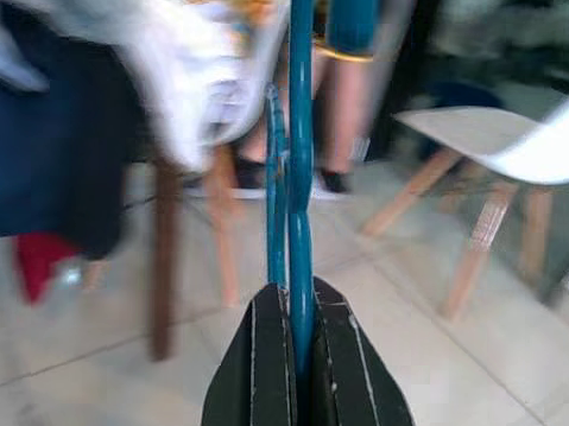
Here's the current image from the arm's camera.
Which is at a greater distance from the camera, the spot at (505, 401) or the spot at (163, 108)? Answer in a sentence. Of the pair the spot at (505, 401) and the spot at (163, 108), the one farther out is the spot at (505, 401).
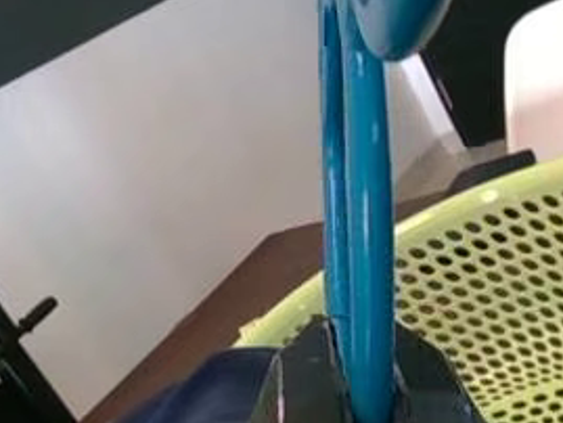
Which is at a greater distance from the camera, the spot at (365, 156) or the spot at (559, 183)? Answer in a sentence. Of the pair the spot at (365, 156) and the spot at (559, 183), the one farther out is the spot at (559, 183).
